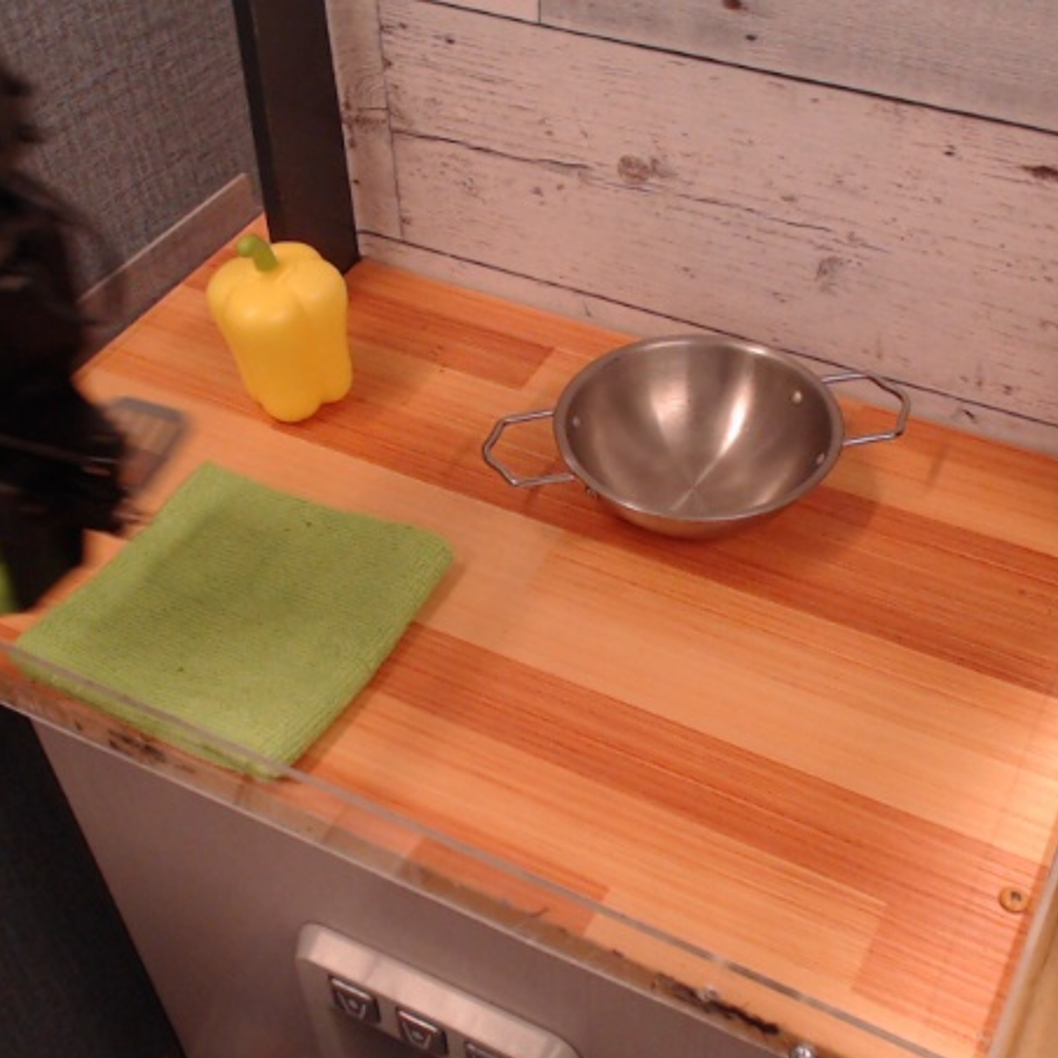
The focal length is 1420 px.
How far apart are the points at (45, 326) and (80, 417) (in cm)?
2.7
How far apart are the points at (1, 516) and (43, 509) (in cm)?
1.2
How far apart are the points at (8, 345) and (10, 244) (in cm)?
2.6
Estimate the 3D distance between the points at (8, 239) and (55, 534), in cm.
7.7
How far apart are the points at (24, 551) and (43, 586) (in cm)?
1.4
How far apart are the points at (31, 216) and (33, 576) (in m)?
0.096
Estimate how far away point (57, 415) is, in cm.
36.0
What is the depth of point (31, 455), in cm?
36.5
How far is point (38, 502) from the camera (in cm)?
36.5
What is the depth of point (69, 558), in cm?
39.9
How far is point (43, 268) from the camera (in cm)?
35.8
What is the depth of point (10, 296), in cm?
35.1
